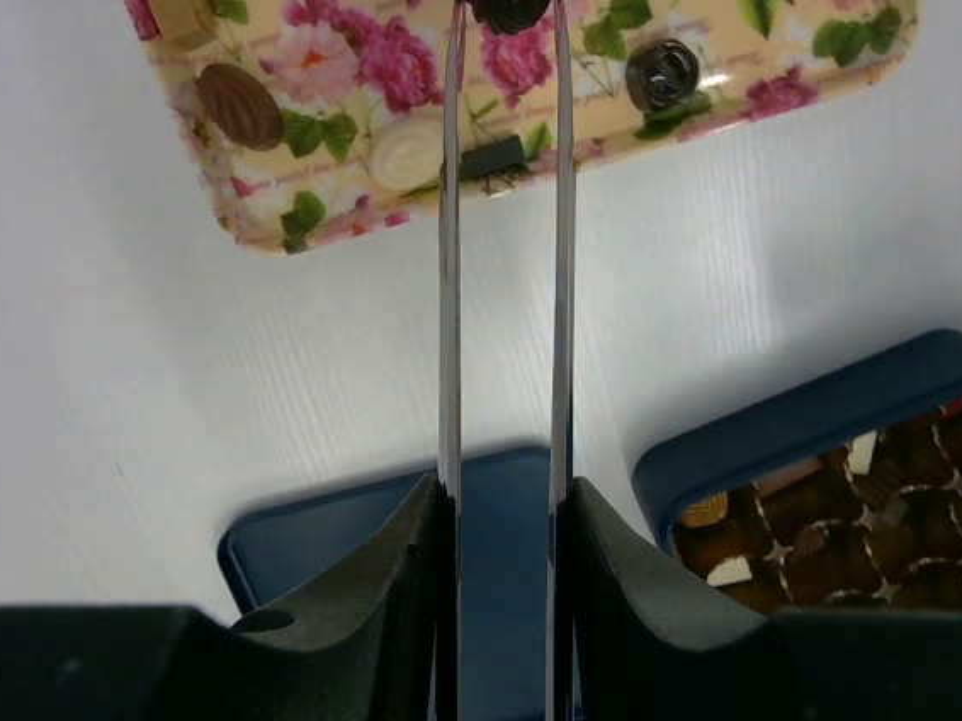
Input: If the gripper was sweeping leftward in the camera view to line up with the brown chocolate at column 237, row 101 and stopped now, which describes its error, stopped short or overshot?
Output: stopped short
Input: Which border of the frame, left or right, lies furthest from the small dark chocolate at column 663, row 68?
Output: left
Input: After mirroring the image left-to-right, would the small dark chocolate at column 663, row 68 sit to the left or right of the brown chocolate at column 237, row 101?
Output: left
